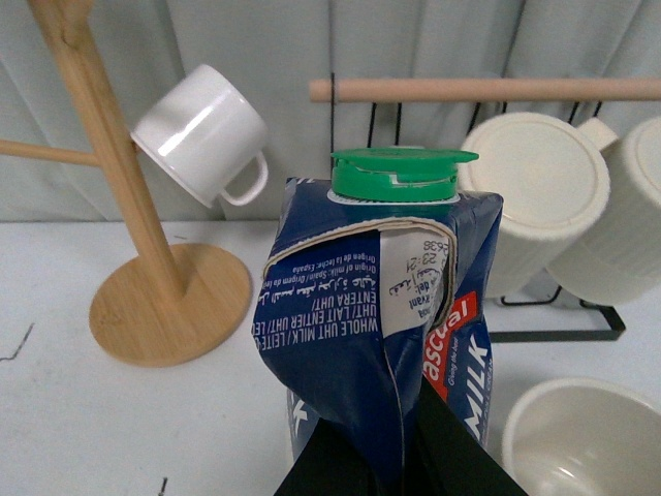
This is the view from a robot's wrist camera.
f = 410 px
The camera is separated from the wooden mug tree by 26.8 centimeters.
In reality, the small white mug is 8.9 centimeters wide.
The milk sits 6.6 centimeters from the camera.
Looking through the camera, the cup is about 22.7 centimeters away.
